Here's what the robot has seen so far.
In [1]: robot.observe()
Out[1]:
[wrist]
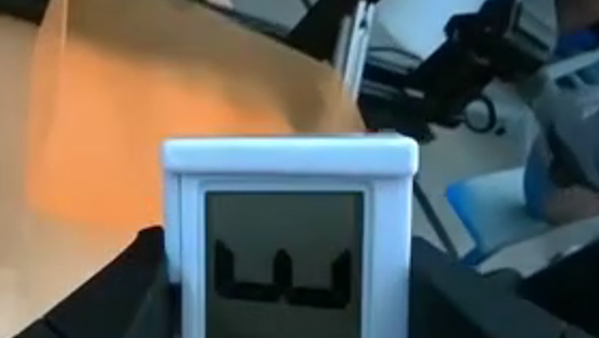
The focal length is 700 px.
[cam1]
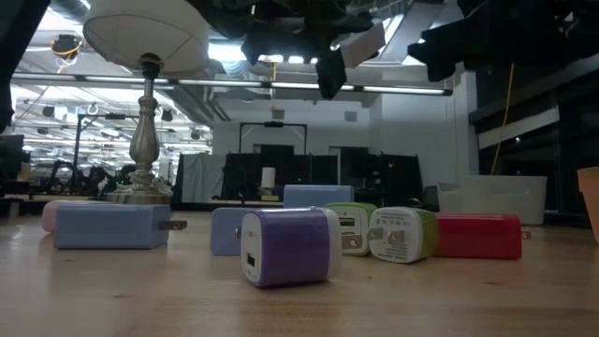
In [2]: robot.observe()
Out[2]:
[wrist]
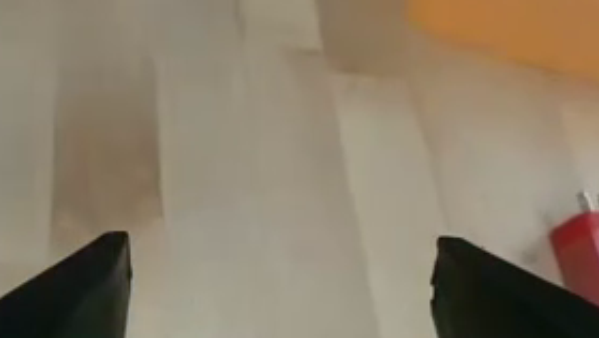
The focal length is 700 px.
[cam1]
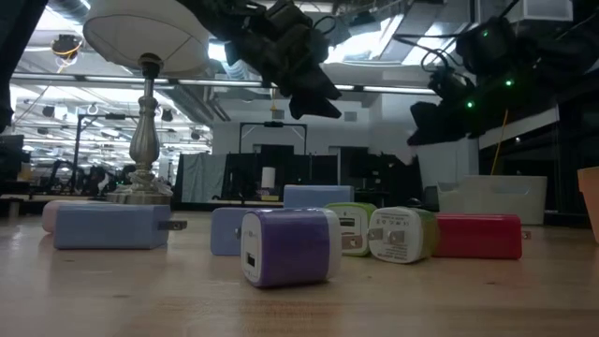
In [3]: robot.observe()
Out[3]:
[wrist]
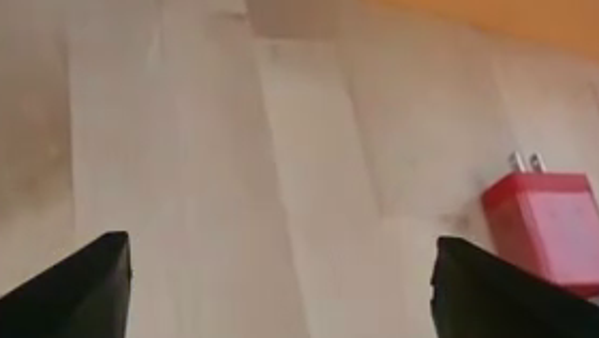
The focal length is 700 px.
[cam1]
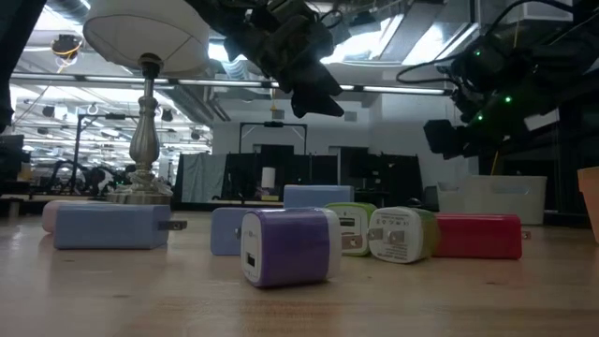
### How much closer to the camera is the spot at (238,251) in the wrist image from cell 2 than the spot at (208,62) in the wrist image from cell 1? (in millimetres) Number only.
253

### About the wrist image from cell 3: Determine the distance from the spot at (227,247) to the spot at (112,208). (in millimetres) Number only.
51

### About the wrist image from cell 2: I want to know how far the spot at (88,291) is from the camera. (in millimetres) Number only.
80

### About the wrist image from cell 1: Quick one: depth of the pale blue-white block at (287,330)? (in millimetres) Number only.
98

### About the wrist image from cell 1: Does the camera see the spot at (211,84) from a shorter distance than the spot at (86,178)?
no

